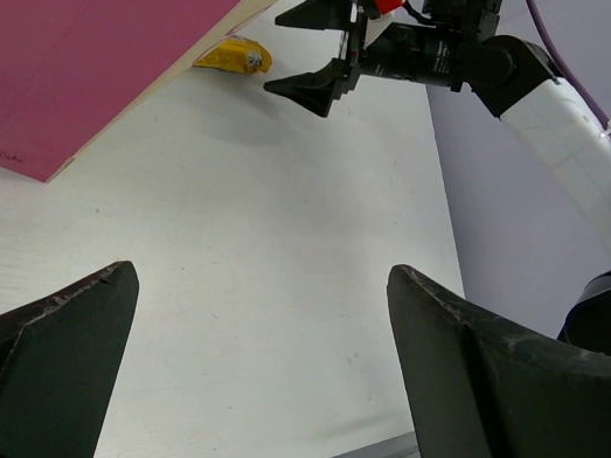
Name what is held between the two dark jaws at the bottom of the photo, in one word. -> Nothing
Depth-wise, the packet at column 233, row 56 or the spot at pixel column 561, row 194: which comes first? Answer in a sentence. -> Looking at the packet at column 233, row 56 and the spot at pixel column 561, row 194, the camera sits closer to the packet at column 233, row 56.
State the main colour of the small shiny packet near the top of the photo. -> Yellow
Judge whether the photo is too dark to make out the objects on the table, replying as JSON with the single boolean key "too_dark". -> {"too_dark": false}
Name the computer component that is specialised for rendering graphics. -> The GPU (graphics processing unit)
